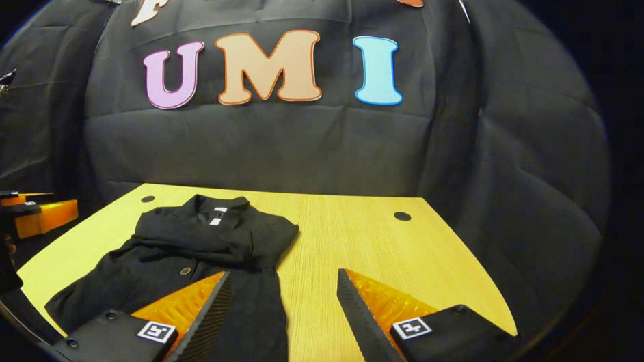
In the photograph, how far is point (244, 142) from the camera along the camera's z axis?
0.766 m

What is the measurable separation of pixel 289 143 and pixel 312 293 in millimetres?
575

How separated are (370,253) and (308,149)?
0.460m

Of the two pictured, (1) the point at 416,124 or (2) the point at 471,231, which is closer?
(1) the point at 416,124

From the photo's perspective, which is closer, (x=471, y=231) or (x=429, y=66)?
(x=429, y=66)

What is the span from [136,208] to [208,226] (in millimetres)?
332

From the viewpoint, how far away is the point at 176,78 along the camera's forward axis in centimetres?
65.5

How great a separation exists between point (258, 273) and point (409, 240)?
0.378 m

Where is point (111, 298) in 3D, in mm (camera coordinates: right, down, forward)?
(-341, 220, 194)

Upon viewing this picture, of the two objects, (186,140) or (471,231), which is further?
(471,231)

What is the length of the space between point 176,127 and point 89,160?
0.664 meters

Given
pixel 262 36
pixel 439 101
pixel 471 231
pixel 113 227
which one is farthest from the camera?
pixel 471 231

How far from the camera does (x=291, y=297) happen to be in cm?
32.5

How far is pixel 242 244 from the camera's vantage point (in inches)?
16.36

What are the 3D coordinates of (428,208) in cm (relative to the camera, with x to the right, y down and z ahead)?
(38.2, 9.9, 72.8)

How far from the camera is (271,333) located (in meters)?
0.241

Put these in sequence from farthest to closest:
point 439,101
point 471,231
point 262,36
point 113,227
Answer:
point 471,231, point 439,101, point 262,36, point 113,227

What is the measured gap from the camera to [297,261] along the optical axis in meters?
0.426

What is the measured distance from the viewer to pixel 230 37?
23.83 inches

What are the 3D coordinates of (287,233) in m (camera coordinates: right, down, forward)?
(-0.077, 0.138, 0.505)

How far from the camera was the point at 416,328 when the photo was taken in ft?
0.218

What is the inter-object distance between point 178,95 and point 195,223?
57.9 cm

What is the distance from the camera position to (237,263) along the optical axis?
38.4 cm
